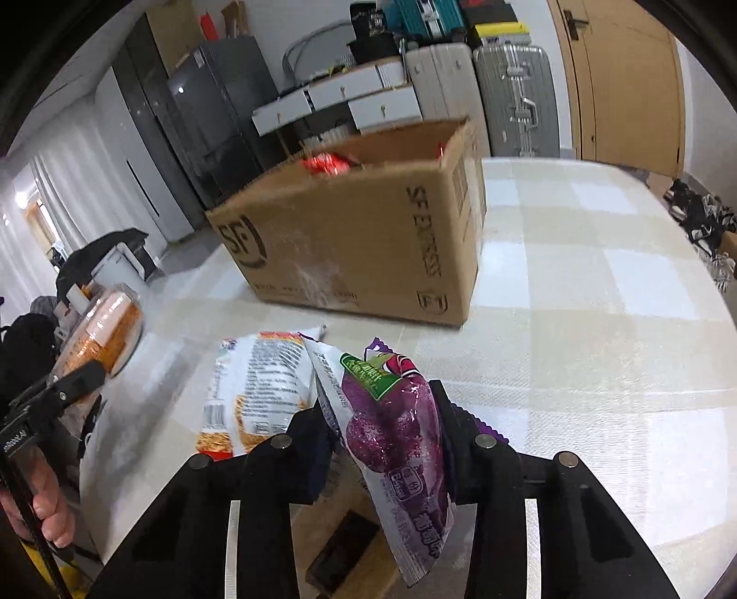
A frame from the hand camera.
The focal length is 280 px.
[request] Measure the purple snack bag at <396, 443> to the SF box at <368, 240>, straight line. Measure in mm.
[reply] 117 millimeters
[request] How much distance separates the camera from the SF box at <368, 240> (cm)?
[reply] 16.2 centimeters
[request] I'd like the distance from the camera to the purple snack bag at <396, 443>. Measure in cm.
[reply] 8.3 centimeters
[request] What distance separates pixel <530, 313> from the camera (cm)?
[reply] 18.9 centimeters
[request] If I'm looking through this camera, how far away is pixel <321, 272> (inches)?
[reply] 8.0 inches
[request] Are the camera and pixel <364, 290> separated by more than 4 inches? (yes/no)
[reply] yes
